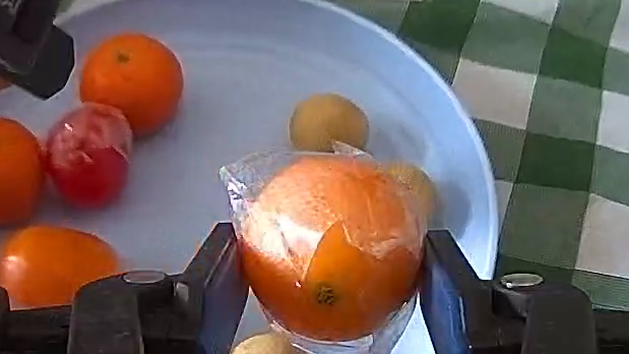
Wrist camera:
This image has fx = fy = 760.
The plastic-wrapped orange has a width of 3cm.
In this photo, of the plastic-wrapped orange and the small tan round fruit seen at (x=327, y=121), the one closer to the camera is the plastic-wrapped orange.
